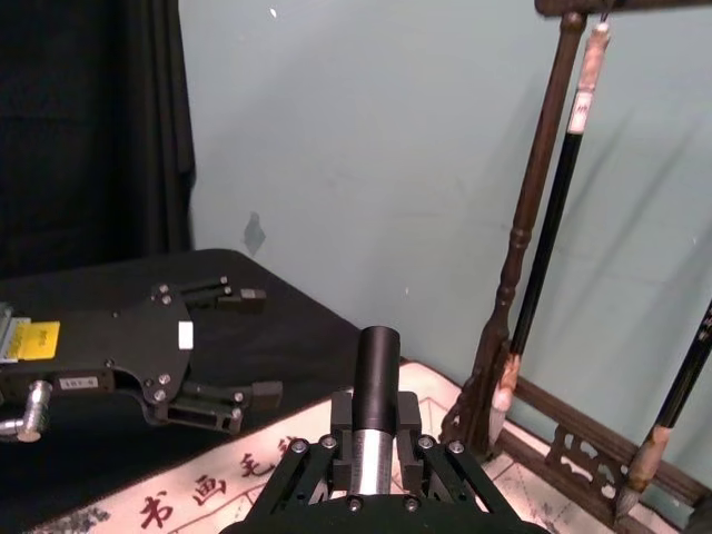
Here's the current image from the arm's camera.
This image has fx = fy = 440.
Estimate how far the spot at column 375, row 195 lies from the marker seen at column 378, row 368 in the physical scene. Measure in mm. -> 369 mm.
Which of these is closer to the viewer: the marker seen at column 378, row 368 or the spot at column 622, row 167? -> The marker seen at column 378, row 368.
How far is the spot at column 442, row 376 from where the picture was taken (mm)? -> 475 mm.
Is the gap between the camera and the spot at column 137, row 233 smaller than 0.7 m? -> No.
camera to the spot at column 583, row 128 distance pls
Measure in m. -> 0.222 m.
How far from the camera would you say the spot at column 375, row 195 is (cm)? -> 51.3 cm.
